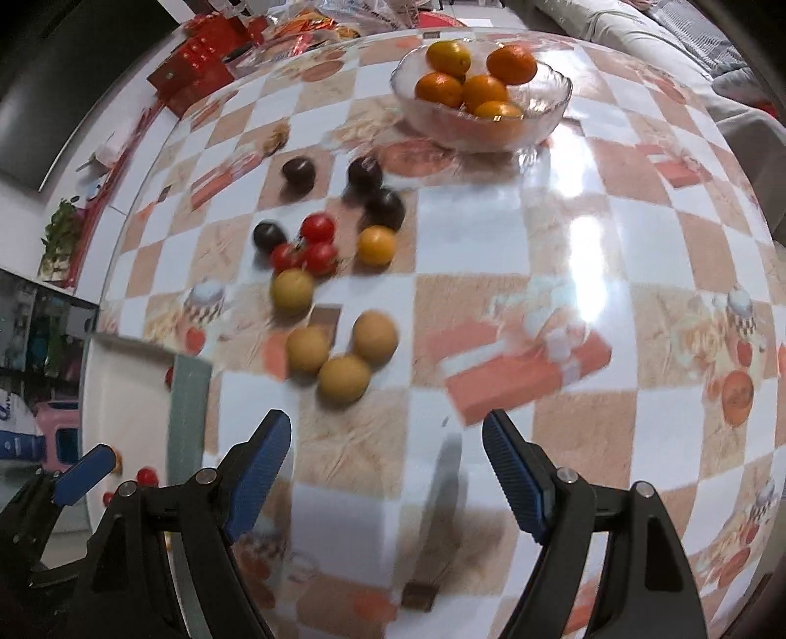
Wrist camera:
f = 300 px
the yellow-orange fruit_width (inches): 0.9
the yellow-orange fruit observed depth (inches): 6.4
